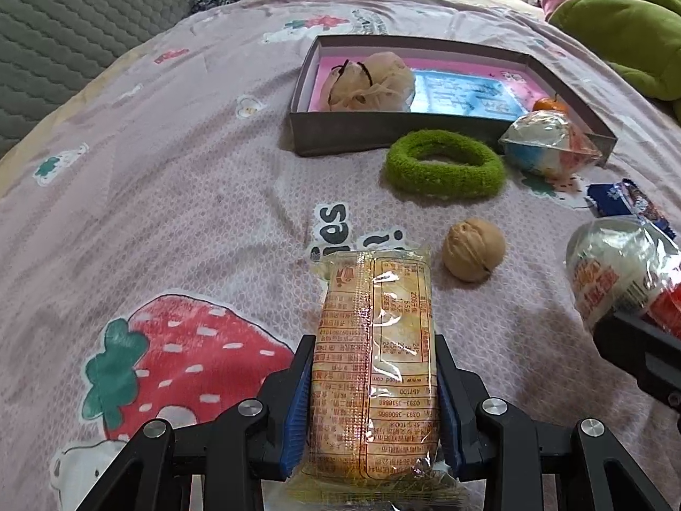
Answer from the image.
Prompt: Which of the long orange snack packet at <375, 373> or the walnut survives longer if the picture is cropped upward from its bottom?
Response: the walnut

Prompt: For an observer way out past the long orange snack packet at <375, 373> and the walnut, facing the camera, which would be the foreground object, the walnut or the long orange snack packet at <375, 373>?
Response: the walnut

Prompt: Suppose the lens is sharp at the distance of the long orange snack packet at <375, 373>. Is the walnut blurry from being behind the focus or in front of the focus?
Response: behind the focus

Prompt: Is the walnut's pixel x-coordinate less than half the image width?
Response: no

Prompt: Is the strip of image to the left of the walnut wider than the strip to its right?
Response: yes

